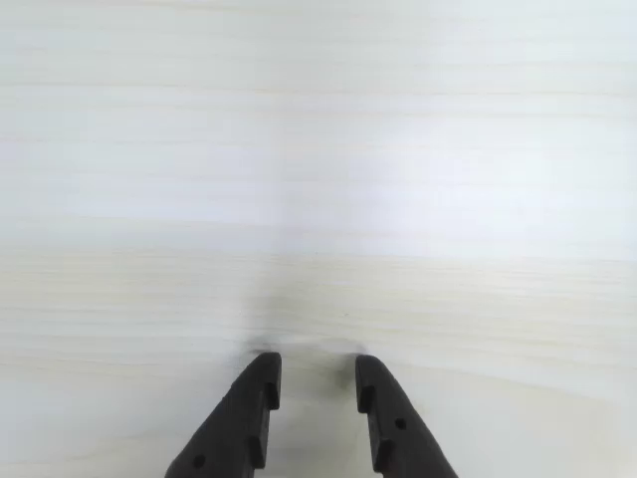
Would you say the point at (x=616, y=279) sits under 20 cm away from the camera?
yes
Give the depth of the point at (x=593, y=178) relative to the camera. Reply in plain English.
The range from the camera to the point at (x=593, y=178) is 12.2 cm.
Report the depth value at the point at (x=233, y=291). Reply in plain English.
From where the picture was taken, the point at (x=233, y=291) is about 13.1 cm away.
Tell me how far into the scene the point at (x=212, y=41) sits, measured from the camera. Reply in plain English.
The distance from the camera to the point at (x=212, y=41) is 12.8 cm.
Estimate how far from the lens the point at (x=98, y=367) is. Reply in plain English.
The point at (x=98, y=367) has a depth from the camera of 13.4 cm.
depth from camera for the point at (x=479, y=459)
Reply in plain English.
The camera's distance to the point at (x=479, y=459) comes out to 12.8 cm.
